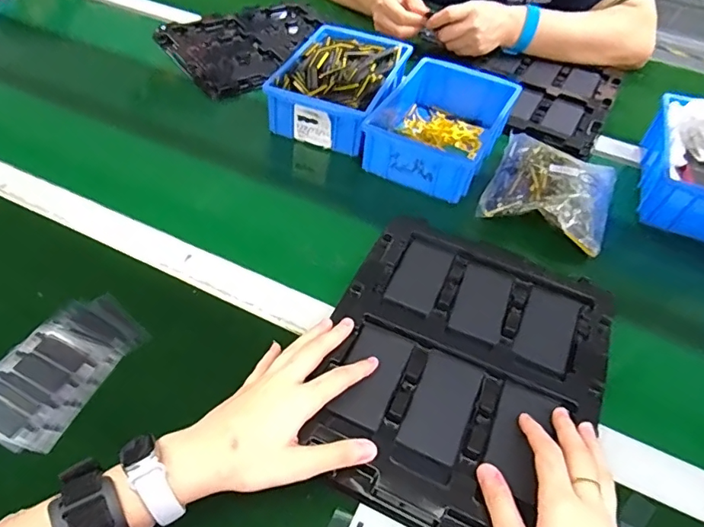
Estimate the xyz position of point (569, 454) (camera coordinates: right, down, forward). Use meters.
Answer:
(0.145, 0.128, 0.342)

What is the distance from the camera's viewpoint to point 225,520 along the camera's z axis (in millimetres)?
326

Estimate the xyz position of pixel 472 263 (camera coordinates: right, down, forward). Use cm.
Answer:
(11.6, 0.1, 50.3)

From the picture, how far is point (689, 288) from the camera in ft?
2.098

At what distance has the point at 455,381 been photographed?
40.2 cm

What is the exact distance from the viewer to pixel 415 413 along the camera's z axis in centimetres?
38.0

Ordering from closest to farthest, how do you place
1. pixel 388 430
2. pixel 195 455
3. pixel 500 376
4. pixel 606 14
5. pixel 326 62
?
1. pixel 195 455
2. pixel 388 430
3. pixel 500 376
4. pixel 326 62
5. pixel 606 14

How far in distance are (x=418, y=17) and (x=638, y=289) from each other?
507mm

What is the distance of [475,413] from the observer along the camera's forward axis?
38.4 centimetres

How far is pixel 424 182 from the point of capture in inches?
23.27

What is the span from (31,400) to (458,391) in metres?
0.334

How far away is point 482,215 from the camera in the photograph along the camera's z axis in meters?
0.567

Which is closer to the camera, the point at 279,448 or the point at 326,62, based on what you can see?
the point at 279,448

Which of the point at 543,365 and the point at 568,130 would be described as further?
the point at 568,130

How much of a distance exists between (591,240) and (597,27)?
46.3 centimetres

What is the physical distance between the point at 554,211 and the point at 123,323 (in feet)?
1.452

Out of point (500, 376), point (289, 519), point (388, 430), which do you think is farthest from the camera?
point (500, 376)

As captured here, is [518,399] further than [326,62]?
No

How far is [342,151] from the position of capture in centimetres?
64.5

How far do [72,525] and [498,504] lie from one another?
0.845 feet

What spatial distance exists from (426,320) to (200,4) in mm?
880

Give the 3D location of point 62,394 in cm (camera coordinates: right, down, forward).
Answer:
(-22.9, 10.3, 37.5)

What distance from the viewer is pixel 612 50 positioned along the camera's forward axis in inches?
33.28
